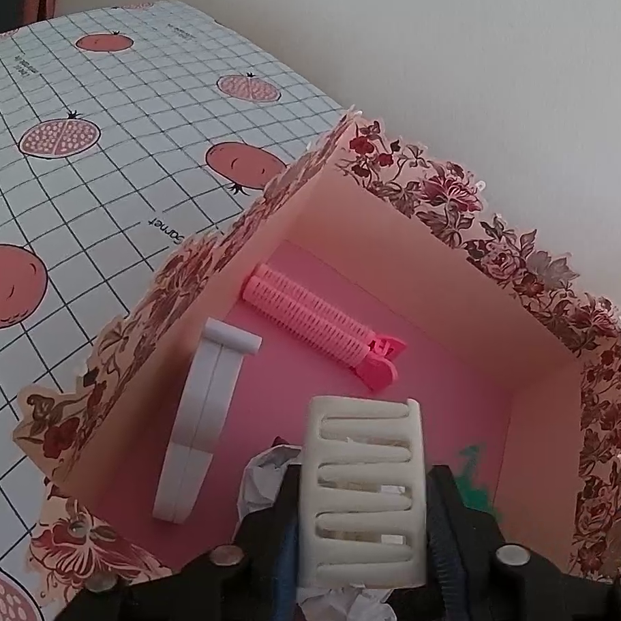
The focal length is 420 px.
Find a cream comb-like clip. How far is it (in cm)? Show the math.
Pixel: (360, 487)
Endpoints: (300, 492), (425, 492)
Span in the image = 425 - 300 = 125 px
Actual span ≈ 3.1 cm
Depth = focal length × actual span / span in the image = 420 × 3.1 / 125 = 10.4 cm
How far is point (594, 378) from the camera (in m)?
0.252
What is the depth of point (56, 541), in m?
0.080
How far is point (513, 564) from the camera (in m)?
0.074
